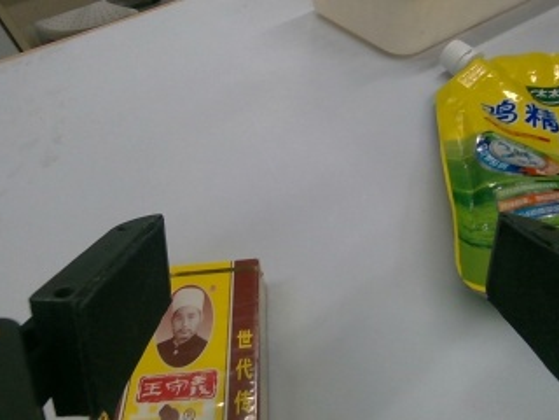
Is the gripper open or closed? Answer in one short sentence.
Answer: The gripper is open.
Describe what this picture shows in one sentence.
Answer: A black two-fingered gripper is over a pale tabletop with a yellow and brown box printed with a portrait, a yellow and green pouch with a white cap, and part of a beige container at the top edge.
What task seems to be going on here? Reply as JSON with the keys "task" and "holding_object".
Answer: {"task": "possibly getting ready to pick up one of the packaged items on the table", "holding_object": false}
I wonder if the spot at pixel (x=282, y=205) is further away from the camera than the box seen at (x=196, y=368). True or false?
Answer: true
